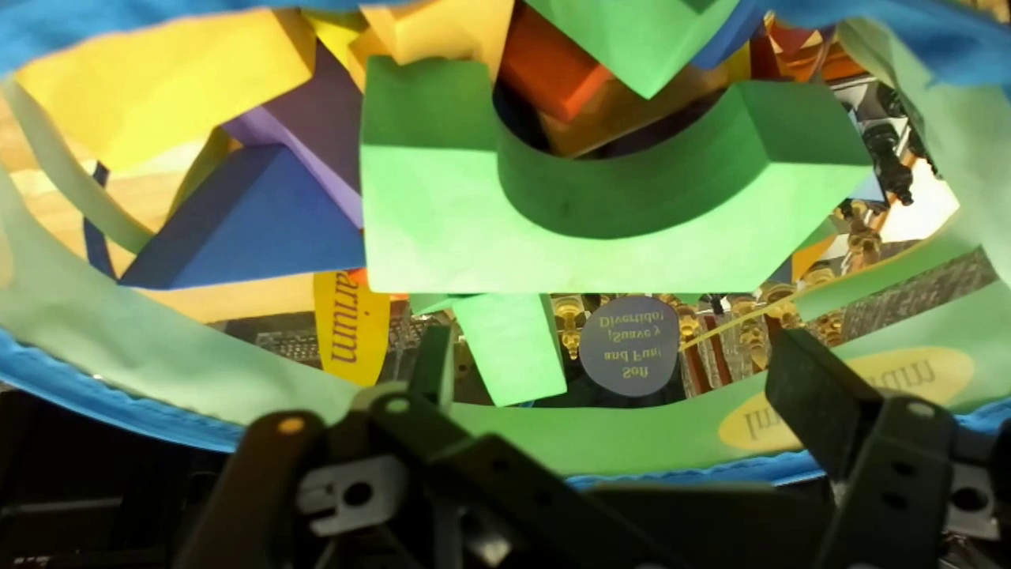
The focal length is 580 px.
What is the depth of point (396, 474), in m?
0.11
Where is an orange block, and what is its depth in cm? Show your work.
Location: (553, 72)
Endpoints: (523, 96), (569, 39)
Size in the image = √((569 − 523)² + (96 − 39)²) = 73 px
Real size ≈ 2.3 cm
Distance from the camera = focal length × real size ÷ size in the image = 580 × 2.3 ÷ 73 = 18.3 cm
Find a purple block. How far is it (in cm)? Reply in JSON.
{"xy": [306, 121], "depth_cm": 22.7}
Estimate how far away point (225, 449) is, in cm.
24.9
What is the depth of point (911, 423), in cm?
11.2
